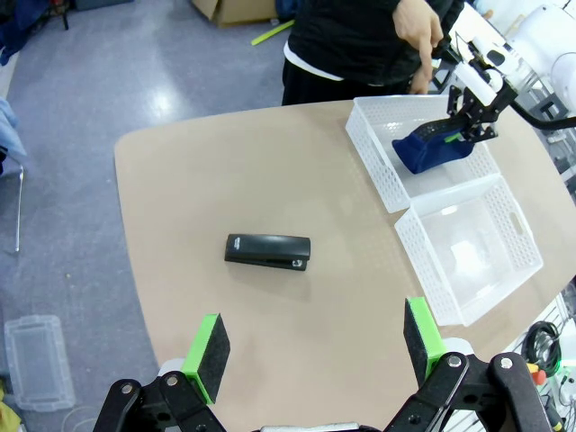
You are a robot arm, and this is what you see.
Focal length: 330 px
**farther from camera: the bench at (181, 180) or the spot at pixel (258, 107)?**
spot at pixel (258, 107)

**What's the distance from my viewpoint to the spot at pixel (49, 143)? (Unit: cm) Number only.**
137.1

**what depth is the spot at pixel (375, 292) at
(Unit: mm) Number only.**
495

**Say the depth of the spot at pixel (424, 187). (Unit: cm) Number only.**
60.5

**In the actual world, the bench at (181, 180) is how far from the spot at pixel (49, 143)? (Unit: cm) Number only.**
145.5

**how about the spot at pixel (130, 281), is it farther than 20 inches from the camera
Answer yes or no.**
yes

